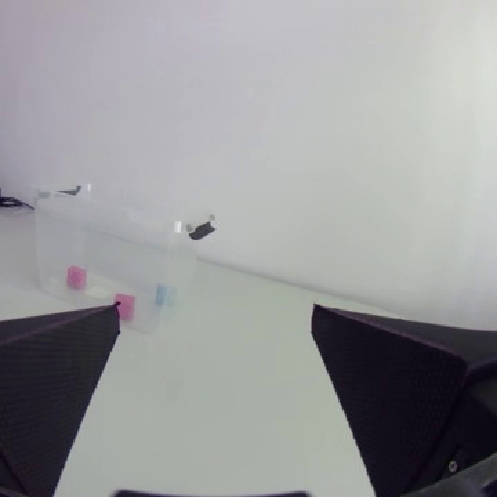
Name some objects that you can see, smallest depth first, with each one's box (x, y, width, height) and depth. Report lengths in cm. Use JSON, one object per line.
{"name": "clear plastic bin", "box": [36, 191, 160, 142], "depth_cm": 43.3}
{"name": "pink cube", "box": [115, 294, 20, 28], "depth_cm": 43.6}
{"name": "pink cube", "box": [66, 266, 21, 24], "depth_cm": 45.1}

